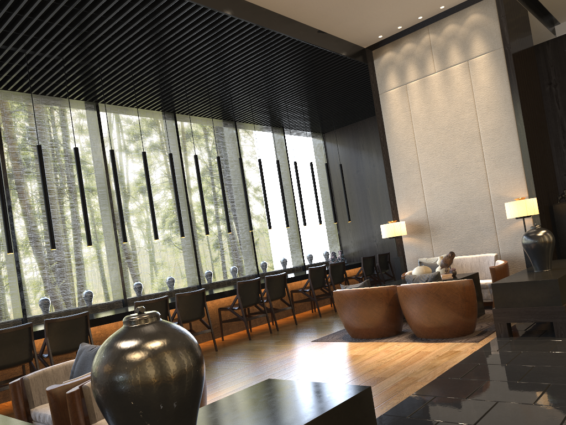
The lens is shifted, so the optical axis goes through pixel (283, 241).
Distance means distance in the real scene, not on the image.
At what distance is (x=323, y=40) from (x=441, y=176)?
103 inches

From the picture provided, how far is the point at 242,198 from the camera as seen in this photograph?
32.7 ft

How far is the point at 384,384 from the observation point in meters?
3.73

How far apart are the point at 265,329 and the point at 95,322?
8.85 ft

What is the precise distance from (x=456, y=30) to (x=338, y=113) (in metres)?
3.97

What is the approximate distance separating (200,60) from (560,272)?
522 centimetres

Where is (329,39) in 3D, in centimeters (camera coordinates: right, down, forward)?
(67, -294, 713)

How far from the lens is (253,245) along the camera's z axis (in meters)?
9.93

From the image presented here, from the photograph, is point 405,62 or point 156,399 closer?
point 156,399

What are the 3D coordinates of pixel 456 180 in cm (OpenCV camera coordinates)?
(251, -89, 710)

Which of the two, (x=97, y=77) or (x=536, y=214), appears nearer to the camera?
(x=536, y=214)

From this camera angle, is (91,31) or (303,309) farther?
(303,309)

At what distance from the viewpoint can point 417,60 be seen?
24.1 ft

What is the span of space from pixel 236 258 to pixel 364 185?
3849mm

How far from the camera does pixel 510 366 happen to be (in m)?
3.68

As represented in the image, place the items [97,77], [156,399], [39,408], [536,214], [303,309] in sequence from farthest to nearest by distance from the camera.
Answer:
[303,309] → [97,77] → [536,214] → [39,408] → [156,399]

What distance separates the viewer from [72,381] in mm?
2868

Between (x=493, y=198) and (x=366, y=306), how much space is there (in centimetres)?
276

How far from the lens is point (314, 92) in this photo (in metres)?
8.91

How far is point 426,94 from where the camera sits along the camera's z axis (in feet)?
23.9

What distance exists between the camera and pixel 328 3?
6.25m

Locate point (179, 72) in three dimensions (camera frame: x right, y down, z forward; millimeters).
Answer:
(-1512, -2473, 7179)

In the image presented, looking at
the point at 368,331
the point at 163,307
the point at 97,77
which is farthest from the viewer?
the point at 97,77
